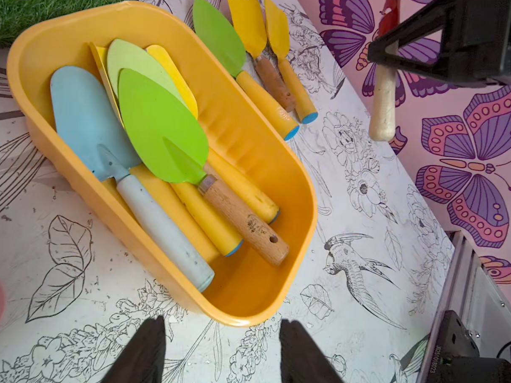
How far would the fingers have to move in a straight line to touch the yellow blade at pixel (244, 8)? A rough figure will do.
approx. 43 cm

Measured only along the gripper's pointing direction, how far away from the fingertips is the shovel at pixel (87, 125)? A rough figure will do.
approx. 15 cm

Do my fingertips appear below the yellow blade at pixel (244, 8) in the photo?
yes

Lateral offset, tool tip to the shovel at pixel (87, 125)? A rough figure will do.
left: 11 cm

